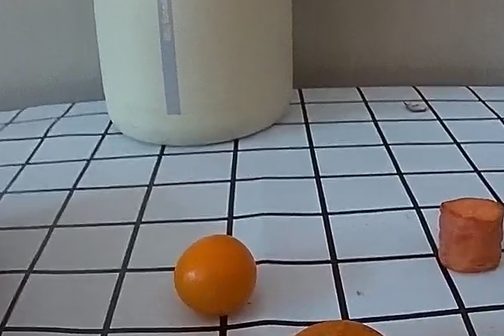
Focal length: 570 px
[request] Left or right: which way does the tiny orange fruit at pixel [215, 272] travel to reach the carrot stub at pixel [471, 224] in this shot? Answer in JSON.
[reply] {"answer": "right"}
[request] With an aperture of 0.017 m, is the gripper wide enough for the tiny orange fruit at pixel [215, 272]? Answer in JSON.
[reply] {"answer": false}
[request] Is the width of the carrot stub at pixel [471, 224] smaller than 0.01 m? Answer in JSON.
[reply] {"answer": false}
